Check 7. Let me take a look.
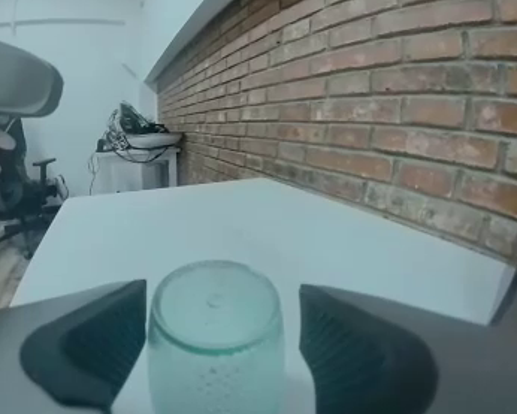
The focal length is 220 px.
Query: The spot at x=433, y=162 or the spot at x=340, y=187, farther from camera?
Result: the spot at x=340, y=187
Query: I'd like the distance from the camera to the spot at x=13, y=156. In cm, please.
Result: 111.9 cm
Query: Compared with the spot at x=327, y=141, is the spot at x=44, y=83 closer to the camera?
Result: yes
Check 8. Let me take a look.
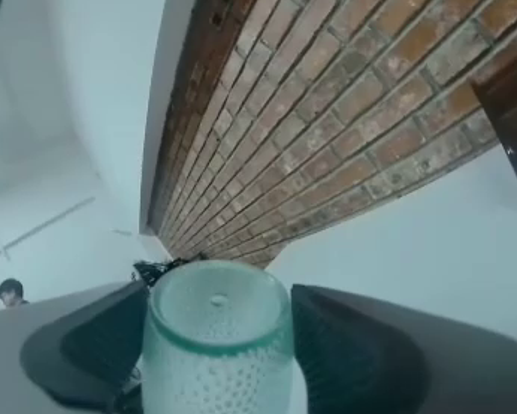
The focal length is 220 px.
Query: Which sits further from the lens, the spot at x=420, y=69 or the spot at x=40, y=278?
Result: the spot at x=40, y=278
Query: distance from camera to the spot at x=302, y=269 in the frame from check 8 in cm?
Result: 53.2 cm
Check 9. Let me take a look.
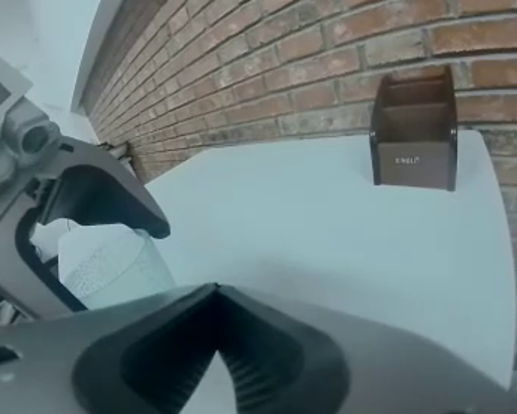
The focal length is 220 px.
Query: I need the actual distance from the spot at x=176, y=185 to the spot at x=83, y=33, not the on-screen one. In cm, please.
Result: 94.5 cm
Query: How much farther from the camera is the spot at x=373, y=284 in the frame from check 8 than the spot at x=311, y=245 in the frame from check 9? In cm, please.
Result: 6.1 cm
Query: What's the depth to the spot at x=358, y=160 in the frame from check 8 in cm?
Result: 48.1 cm
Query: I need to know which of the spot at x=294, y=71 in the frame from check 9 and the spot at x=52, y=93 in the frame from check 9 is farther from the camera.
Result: the spot at x=52, y=93 in the frame from check 9
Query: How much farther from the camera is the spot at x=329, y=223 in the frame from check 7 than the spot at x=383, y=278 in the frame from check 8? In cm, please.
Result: 12.9 cm
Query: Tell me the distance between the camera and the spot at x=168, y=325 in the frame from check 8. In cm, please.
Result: 8.0 cm
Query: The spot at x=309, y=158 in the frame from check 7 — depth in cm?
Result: 59.5 cm
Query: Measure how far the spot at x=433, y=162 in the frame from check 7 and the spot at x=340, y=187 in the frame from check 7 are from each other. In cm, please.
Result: 21.7 cm
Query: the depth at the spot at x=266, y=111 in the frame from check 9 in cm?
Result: 57.3 cm
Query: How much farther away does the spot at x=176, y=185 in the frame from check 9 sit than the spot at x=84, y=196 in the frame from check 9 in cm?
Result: 41.9 cm
